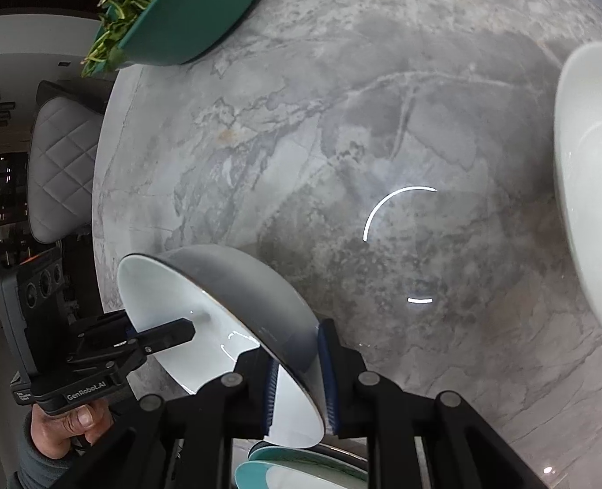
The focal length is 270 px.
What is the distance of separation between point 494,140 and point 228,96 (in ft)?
0.610

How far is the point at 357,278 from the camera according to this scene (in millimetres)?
154

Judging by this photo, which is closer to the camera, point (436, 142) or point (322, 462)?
point (436, 142)

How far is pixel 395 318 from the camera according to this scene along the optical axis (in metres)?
0.145

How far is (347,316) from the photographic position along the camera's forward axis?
160mm

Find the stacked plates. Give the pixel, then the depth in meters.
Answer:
(304, 487), 0.195 meters

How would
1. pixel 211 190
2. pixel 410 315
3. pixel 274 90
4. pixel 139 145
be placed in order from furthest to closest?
pixel 139 145, pixel 211 190, pixel 274 90, pixel 410 315

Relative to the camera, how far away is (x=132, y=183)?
0.916 feet

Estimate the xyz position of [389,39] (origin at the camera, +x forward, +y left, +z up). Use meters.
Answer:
(0.122, -0.053, 0.124)

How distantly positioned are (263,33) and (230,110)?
7.0 cm

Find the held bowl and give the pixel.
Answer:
[225,302]

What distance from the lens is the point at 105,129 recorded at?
329 millimetres

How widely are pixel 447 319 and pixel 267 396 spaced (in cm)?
10.7

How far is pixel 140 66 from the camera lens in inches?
10.27

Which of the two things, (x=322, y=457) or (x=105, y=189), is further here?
(x=105, y=189)

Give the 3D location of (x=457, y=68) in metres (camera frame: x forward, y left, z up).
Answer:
(0.107, -0.085, 0.098)

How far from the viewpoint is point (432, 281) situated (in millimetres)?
132

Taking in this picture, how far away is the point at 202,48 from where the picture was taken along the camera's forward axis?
182 mm

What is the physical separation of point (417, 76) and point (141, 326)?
239mm
